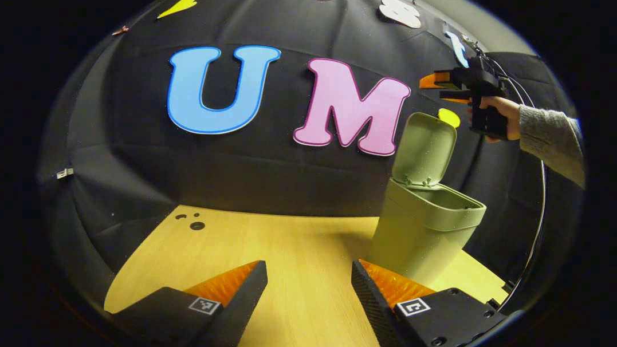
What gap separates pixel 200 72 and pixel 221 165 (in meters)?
0.327

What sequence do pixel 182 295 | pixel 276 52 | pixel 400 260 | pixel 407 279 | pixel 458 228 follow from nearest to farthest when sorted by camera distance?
1. pixel 182 295
2. pixel 407 279
3. pixel 458 228
4. pixel 400 260
5. pixel 276 52

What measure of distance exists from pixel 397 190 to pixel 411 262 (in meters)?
0.182

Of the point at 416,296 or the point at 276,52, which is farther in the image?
the point at 276,52

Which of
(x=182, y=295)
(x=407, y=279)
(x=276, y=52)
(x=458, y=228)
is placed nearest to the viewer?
(x=182, y=295)

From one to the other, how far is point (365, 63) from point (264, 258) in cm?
70.7

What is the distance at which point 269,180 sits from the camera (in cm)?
56.6

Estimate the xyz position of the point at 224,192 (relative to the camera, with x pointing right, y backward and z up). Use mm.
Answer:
(-278, -562, -67)

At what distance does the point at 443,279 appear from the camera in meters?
0.355

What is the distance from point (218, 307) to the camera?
0.196 ft

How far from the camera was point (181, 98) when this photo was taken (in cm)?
38.3

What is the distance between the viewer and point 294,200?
0.617m

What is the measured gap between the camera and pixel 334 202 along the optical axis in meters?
0.645

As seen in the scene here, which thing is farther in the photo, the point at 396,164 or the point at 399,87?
the point at 399,87

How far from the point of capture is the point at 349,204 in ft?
2.157

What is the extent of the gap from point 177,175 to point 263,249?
1.273 ft

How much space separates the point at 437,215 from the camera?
25.7cm

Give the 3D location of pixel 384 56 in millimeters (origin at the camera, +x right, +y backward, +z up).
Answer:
(245, -447, 440)

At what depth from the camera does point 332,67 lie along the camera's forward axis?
0.441 m

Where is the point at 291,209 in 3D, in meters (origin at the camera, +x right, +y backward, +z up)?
(-0.059, -0.631, -0.143)

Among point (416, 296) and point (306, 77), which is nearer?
point (416, 296)

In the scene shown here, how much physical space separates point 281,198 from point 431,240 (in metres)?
0.469

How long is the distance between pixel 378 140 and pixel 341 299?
529 millimetres
